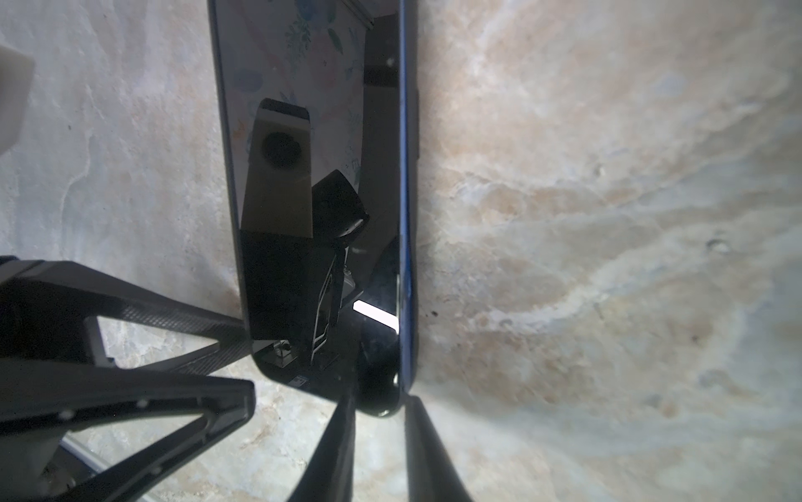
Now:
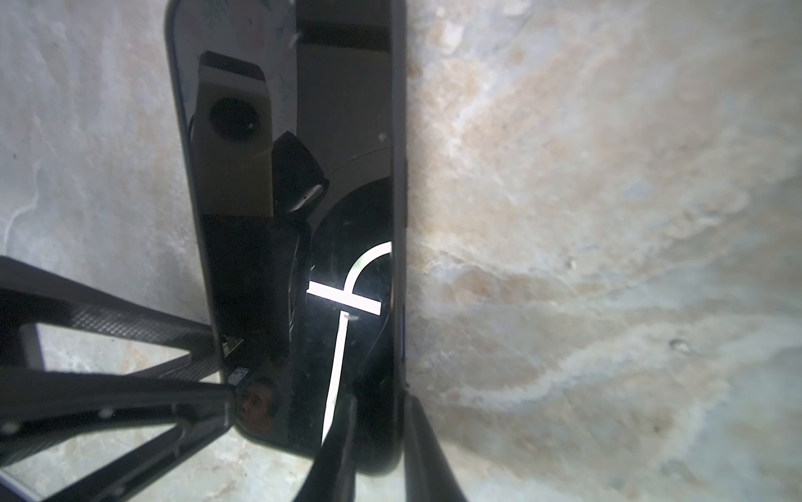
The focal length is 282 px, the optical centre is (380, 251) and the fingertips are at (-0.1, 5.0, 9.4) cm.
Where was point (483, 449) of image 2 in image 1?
[513, 374]
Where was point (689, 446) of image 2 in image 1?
[731, 353]
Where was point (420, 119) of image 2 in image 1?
[444, 40]
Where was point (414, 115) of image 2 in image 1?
[438, 37]
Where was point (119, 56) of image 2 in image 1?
[160, 18]
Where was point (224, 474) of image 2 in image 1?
[259, 419]
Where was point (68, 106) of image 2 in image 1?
[116, 73]
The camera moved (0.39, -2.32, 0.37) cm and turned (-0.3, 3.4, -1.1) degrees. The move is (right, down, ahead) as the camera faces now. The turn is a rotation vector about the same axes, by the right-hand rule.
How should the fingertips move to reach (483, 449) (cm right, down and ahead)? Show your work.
In image 1: (513, 374)
Lens distortion: small
With the camera's turn undone = (513, 374) rotated by (0.3, -3.4, 1.1) degrees = (491, 371)
Parallax in y = 371 - 449 = -78 px
Pixels from centre = 371 - 251 = 120 px
Depth = (focal length · move down - pixels from centre · move ahead) / parallax = (282 · (-2.32) - 120 · 0.37) / (-78) = (-654.24 - 44.4) / (-78) = -698.64 / (-78) = 9.0 cm
Right of the camera ≈ 3.3 cm
Down from the camera ≈ 5.9 cm
Offset = (right, down, depth) - fingertips = (3.3, 5.9, 9.0) - (-0.1, 5.0, 9.4) = (3.4, 0.9, -0.4) cm
If I closed now, would that point be between the fingertips? maybe
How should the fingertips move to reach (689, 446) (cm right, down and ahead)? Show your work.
In image 1: (731, 353)
Lens distortion: small
With the camera's turn undone = (731, 353) rotated by (0.3, -3.4, 1.1) degrees = (689, 351)
Parallax in y = 351 - 446 = -95 px
Pixels from centre = 351 - 251 = 100 px
Depth = (focal length · move down - pixels from centre · move ahead) / parallax = (282 · (-2.32) - 100 · 0.37) / (-95) = (-654.24 - 37) / (-95) = -691.24 / (-95) = 7.3 cm
Right of the camera ≈ 8.0 cm
Down from the camera ≈ 4.7 cm
Offset = (right, down, depth) - fingertips = (8.0, 4.7, 7.3) - (-0.1, 5.0, 9.4) = (8.1, -0.3, -2.1) cm
If I closed now, would that point be between the fingertips? no
